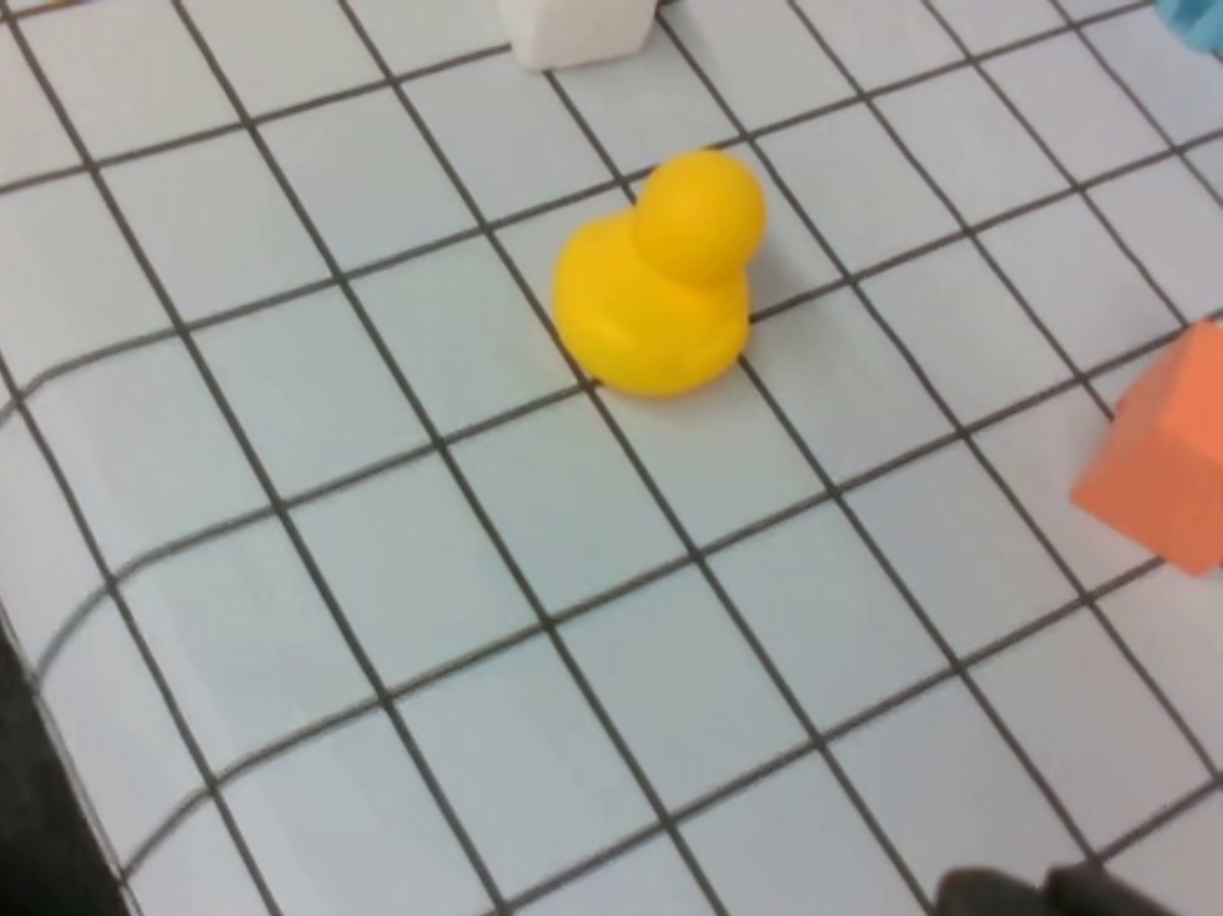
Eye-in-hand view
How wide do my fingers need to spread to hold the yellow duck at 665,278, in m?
0.05 m

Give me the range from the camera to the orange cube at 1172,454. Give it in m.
0.38 m

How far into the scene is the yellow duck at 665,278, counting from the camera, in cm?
38 cm

